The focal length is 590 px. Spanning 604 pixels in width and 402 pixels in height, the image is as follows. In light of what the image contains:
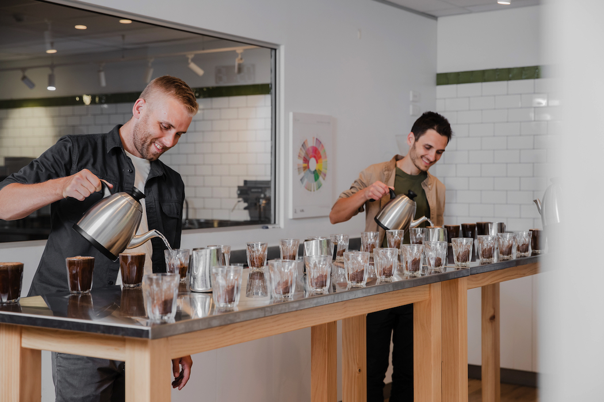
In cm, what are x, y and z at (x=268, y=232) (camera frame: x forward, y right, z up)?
(370, -21, -20)

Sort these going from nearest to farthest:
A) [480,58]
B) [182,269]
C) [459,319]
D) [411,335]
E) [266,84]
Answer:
[182,269], [459,319], [411,335], [266,84], [480,58]

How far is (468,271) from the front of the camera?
6.82 feet

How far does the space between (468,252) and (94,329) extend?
1420 millimetres

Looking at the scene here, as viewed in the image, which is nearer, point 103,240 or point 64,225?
point 103,240

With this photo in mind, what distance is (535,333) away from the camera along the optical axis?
4262 mm

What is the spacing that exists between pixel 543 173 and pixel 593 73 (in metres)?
0.11

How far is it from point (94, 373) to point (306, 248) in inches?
30.2

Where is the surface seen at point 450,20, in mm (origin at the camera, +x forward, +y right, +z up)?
(5102, 1292, 1567)

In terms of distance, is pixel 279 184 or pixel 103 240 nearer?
pixel 103 240

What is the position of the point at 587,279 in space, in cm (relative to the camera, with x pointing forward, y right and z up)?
(57, 28, -8)

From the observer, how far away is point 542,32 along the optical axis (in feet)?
1.91

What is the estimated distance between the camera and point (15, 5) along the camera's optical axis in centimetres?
257

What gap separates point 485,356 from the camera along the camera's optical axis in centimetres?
321

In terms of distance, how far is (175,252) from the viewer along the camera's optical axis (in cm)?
171

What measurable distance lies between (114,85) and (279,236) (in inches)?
54.0

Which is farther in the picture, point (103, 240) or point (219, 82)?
point (219, 82)

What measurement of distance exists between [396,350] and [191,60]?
2.01m

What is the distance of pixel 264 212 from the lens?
3752mm

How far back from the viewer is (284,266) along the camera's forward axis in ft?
4.87

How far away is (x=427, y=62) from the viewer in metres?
5.08

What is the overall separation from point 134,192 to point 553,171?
1326 mm

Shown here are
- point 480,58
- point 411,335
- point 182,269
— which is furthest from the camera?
point 480,58
